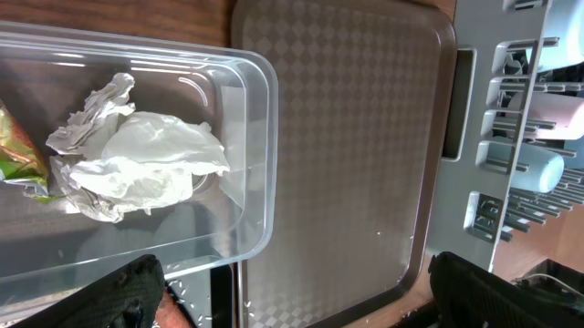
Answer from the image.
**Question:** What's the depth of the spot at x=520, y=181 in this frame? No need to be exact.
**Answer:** Estimated at 16 in.

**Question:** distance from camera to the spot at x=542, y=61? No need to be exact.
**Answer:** The camera is 16 in from the spot at x=542, y=61.

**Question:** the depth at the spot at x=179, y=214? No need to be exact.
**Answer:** It's about 11 in away.

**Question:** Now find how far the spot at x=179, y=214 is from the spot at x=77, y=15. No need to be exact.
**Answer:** About 7 in.

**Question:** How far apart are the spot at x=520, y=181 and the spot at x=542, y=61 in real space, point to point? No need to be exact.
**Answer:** Somewhere around 7 in.

